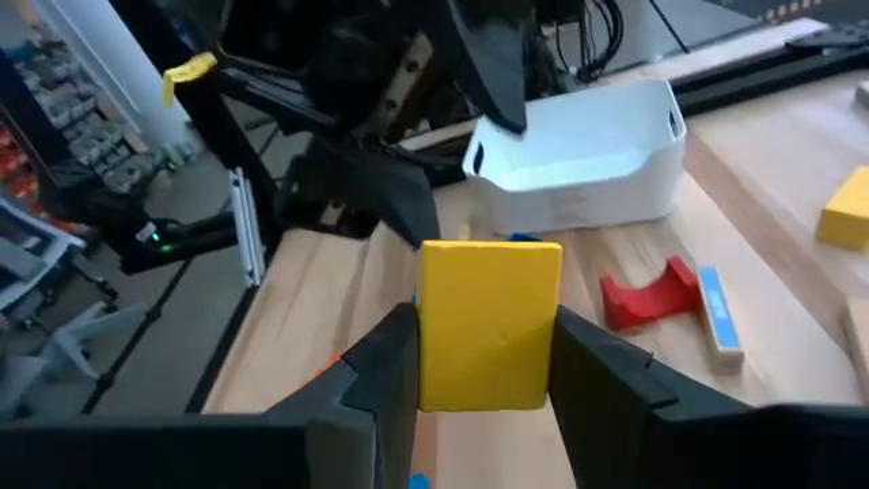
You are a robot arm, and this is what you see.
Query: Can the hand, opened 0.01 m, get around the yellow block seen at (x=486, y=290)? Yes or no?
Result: No
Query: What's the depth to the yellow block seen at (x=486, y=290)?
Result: It's roughly 9.1 cm from the lens.
